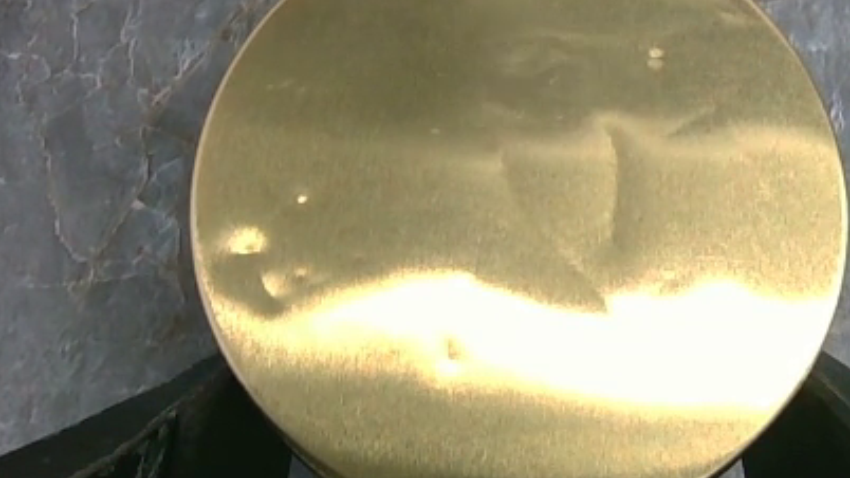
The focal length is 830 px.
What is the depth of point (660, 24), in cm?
10.9
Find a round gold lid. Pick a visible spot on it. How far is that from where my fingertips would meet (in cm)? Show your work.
Where the fingertips would meet: pixel (519, 335), depth ≈ 14.9 cm
Round gold lid: pixel (519, 191), depth ≈ 10.1 cm
Ahead = object depth − fingertip depth = 10.1 − 14.9 = -4.8 cm
Right of the fingertips ≈ 0.0 cm
Down from the fingertips ≈ -2.3 cm
Total distance = √(ahead² + right² + down²) = √((-4.8)² + 0.0² + (-2.3)²) = 5.3 cm
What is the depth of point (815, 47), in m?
0.186
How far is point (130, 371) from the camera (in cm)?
15.6
